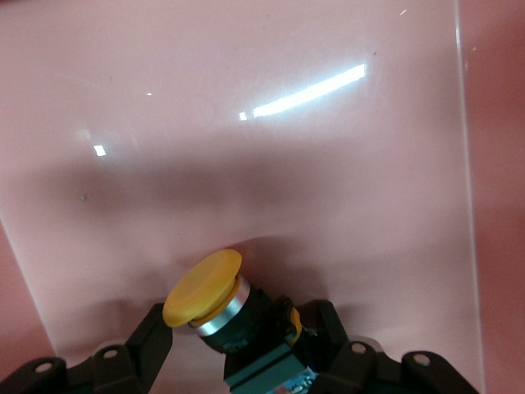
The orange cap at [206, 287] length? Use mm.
40 millimeters.
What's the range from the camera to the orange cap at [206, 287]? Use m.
0.124 meters.
